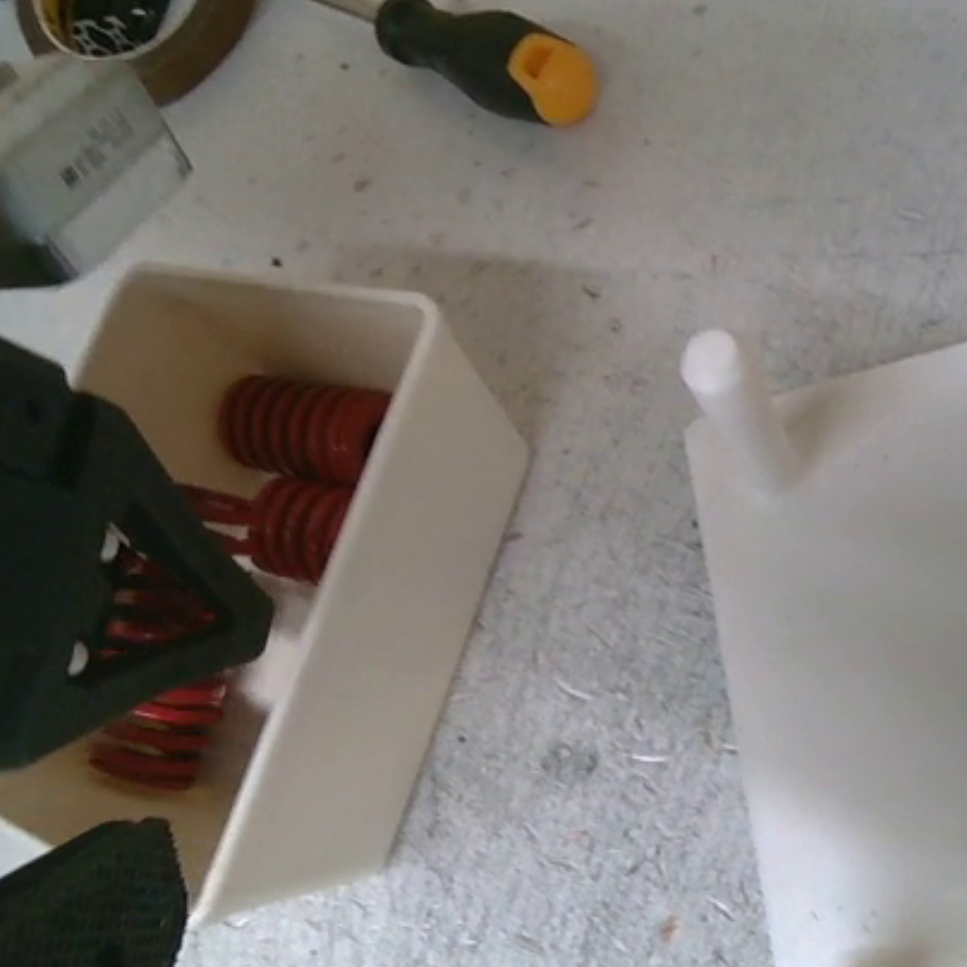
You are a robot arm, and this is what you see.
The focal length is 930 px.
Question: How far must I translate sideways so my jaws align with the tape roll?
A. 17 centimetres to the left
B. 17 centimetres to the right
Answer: A.

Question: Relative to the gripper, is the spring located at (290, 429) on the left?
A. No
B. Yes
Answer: B.

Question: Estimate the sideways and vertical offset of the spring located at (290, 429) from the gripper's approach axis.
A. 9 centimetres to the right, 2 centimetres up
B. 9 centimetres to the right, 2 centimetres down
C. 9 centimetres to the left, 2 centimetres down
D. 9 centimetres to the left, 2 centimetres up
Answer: C.

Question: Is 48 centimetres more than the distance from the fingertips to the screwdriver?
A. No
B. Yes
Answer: B.

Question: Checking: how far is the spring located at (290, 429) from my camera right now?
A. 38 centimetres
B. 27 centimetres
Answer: B.

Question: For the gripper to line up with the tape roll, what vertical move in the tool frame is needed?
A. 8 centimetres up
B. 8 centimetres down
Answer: A.

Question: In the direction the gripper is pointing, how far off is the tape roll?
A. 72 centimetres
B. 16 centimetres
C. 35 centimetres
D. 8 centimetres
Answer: C.

